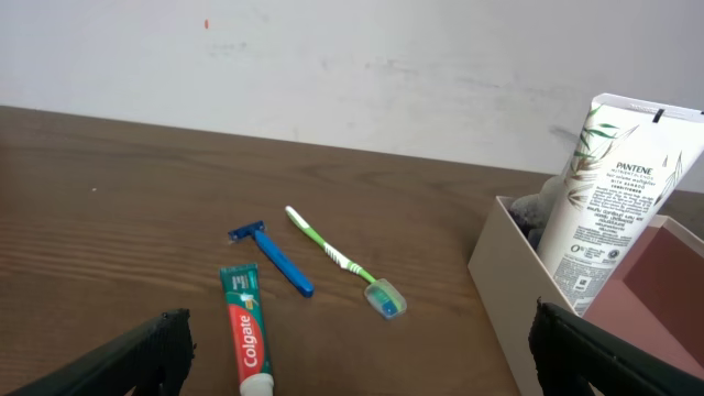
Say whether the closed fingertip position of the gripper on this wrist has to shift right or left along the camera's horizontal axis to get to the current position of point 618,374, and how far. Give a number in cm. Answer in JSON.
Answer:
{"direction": "right", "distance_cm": 4.9}

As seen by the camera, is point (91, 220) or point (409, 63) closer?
point (91, 220)

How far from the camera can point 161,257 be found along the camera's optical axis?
0.337 metres

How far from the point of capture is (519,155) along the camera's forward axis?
0.638 metres

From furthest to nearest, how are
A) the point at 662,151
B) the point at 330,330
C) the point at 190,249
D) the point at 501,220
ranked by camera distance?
the point at 190,249 > the point at 501,220 > the point at 330,330 > the point at 662,151

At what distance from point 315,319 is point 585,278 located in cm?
21.4

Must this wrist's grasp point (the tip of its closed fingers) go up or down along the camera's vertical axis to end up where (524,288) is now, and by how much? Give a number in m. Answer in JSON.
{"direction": "down", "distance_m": 0.036}

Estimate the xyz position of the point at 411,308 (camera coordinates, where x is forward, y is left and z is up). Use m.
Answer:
(0.331, -0.052, -0.102)

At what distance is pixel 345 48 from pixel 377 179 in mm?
204

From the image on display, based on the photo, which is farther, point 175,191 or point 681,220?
point 681,220

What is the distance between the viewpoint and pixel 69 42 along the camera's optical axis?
0.528 meters

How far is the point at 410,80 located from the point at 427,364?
42.8 centimetres

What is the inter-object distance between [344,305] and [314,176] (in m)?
0.241

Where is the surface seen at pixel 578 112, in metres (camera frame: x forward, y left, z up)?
(0.598, -0.376, 0.146)

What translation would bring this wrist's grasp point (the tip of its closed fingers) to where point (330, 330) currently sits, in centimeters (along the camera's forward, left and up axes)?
(20.1, 2.0, -7.5)

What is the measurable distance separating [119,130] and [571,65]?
2.357 ft

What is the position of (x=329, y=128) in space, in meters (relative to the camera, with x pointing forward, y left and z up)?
(0.604, 0.044, 0.120)

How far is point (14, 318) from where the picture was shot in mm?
264

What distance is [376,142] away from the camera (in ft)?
2.030

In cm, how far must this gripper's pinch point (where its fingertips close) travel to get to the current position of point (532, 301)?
21.7

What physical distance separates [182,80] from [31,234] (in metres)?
0.315

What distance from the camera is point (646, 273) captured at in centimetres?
37.5

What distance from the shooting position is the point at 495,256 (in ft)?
1.077

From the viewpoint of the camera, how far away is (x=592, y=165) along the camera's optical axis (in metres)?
0.233

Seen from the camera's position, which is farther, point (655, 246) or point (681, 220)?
point (681, 220)

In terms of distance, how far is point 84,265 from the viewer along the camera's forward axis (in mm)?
316

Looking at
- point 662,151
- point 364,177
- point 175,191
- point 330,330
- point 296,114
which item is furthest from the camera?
point 296,114
